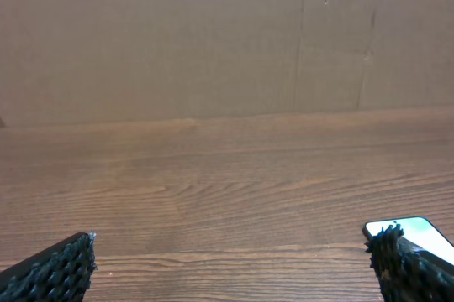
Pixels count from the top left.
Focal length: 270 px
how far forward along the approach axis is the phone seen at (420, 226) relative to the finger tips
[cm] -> 16.4cm
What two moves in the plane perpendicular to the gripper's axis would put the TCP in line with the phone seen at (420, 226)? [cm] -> right 21.7cm, down 13.5cm
